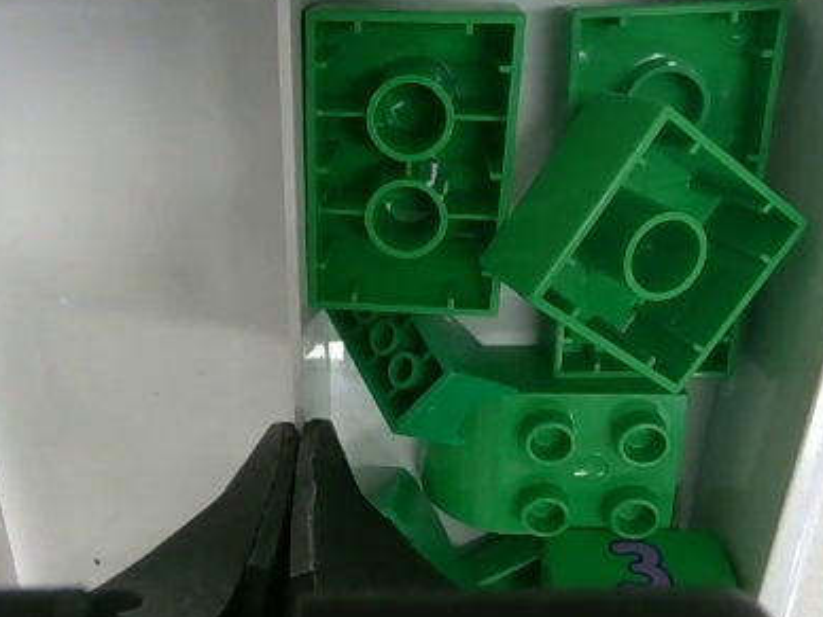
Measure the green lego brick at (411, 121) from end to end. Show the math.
Physical size ≈ 4.6 cm
Edges: (406, 312), (414, 11)
Size in pixels = √((414 - 406)² + (312 - 11)²) = 301 px
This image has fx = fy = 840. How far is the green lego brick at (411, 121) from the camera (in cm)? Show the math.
Depth = focal length · physical size / size in pixels = 840 · 4.6 / 301 = 12.8 cm
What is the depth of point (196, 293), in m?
0.17
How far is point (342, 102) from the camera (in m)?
0.13
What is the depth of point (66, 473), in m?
0.19
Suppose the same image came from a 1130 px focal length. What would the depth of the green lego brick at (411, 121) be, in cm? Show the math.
Depth = focal length · physical size / size in pixels = 1130 · 4.6 / 301 = 17.3 cm
